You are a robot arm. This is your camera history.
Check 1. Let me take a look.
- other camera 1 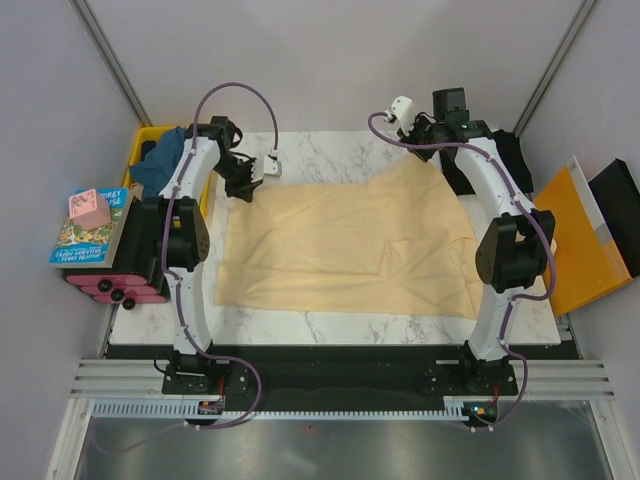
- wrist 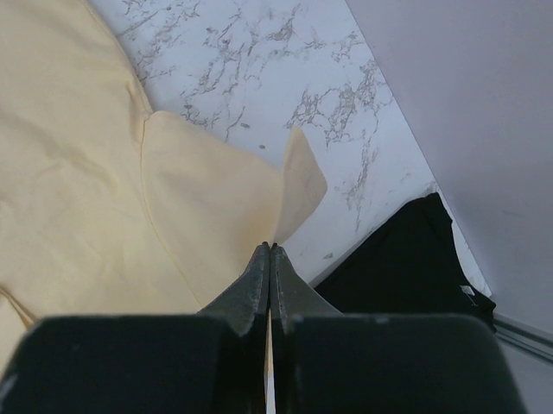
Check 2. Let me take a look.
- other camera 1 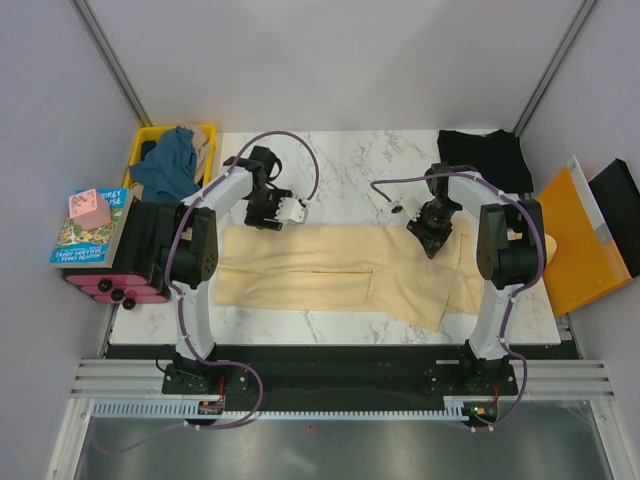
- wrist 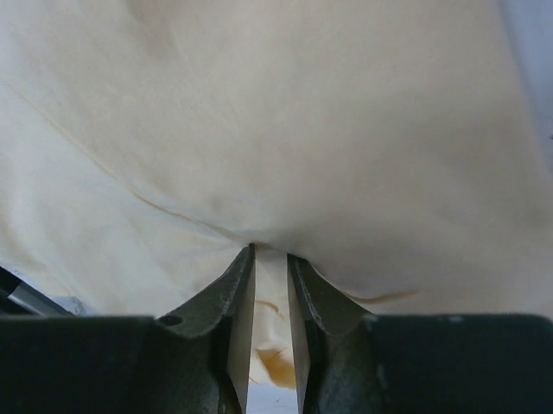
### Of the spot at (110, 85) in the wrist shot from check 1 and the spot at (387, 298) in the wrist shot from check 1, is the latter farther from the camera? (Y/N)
Y

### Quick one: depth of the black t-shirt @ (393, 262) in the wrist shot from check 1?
15.1 inches

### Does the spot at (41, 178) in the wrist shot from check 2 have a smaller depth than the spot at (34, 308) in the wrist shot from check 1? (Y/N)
Y

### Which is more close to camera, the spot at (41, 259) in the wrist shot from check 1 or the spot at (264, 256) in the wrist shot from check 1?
the spot at (264, 256) in the wrist shot from check 1

